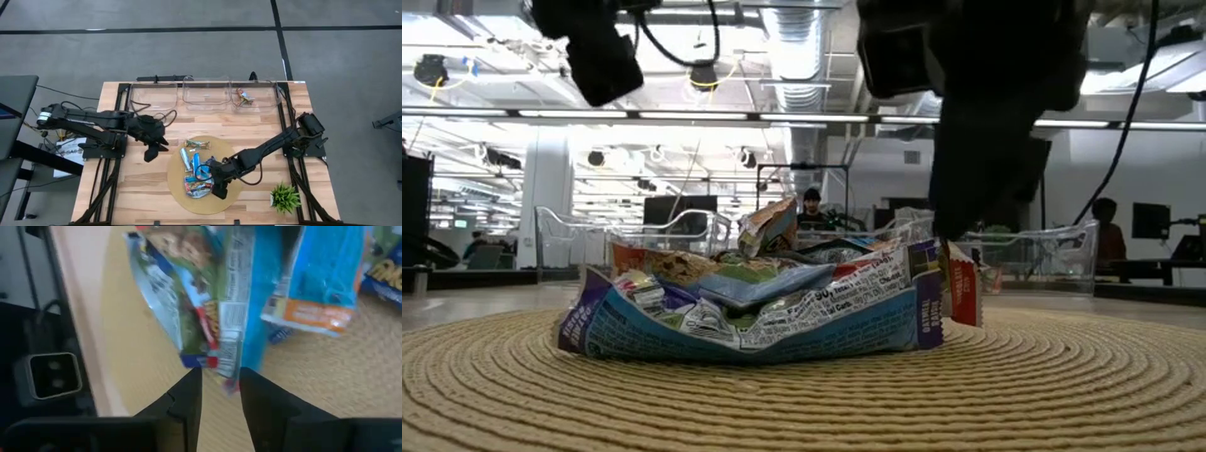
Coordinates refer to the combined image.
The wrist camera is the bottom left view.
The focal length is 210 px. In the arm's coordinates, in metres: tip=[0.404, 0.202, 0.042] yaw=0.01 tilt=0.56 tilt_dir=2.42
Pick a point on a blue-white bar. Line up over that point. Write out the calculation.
Blue-white bar: at (227, 360)
Going straight down, the gripper lands at: (227, 372)
Error right in the image ≈ 0.000 m
Error up in the image ≈ 0.007 m
Image right, in the arm's axes = (cos(yaw), sin(yaw)) = (cos(0.01), sin(0.01)) = (1.000, 0.010)
Image up, in the arm's axes = (-sin(yaw), cos(yaw)) = (-0.010, 1.000)
Move = error right · image right + error up · image up = 0.000 · (1.000, 0.010) + 0.007 · (-0.010, 1.000) = (0.000, 0.007) m
New position = tip + move = (0.404, 0.202) + (0.000, 0.007) = (0.404, 0.209) m
Length of the move = √(0.000² + 0.007²) = 0.007 m
Lined up before moving (within 0.02 m)? 0.007 < 0.02, so yes
